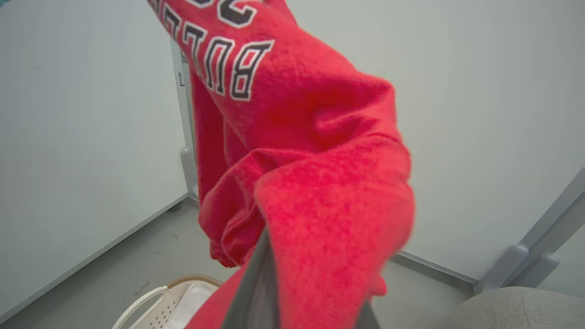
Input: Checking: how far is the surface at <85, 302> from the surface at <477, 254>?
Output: The distance is about 99.6cm.
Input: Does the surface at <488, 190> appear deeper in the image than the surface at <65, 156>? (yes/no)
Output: Yes
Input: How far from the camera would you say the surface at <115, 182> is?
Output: The surface at <115, 182> sits about 53.1cm away.
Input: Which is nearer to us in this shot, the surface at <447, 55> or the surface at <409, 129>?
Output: the surface at <447, 55>
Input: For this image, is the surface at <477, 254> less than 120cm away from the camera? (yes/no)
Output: Yes
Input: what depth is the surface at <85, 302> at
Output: Roughly 51.4cm.
